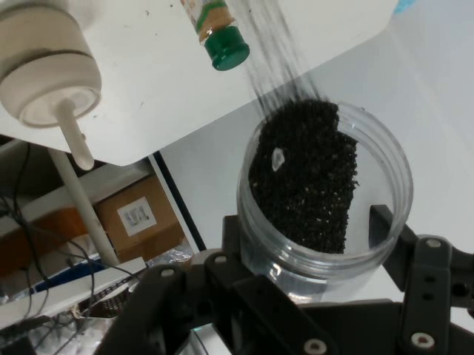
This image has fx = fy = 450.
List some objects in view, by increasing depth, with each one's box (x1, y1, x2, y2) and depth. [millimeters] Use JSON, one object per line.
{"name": "bottle with green cap", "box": [181, 0, 250, 71], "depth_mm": 383}
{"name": "brown cardboard box", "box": [96, 176, 184, 263], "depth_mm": 1445}

